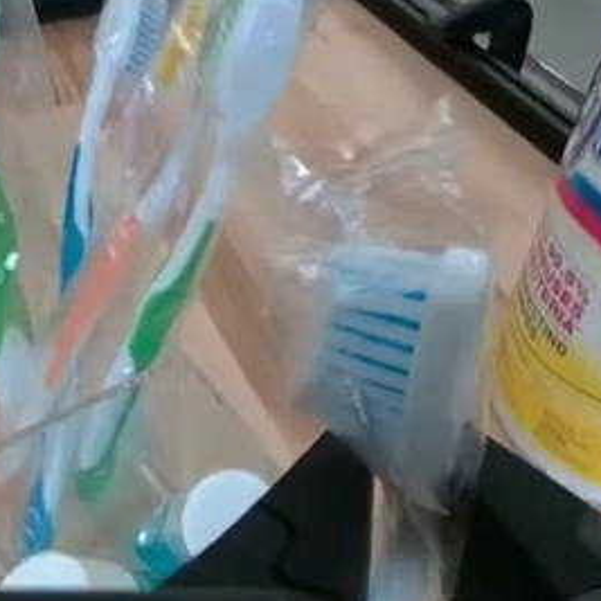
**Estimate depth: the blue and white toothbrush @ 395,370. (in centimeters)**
8.3 cm

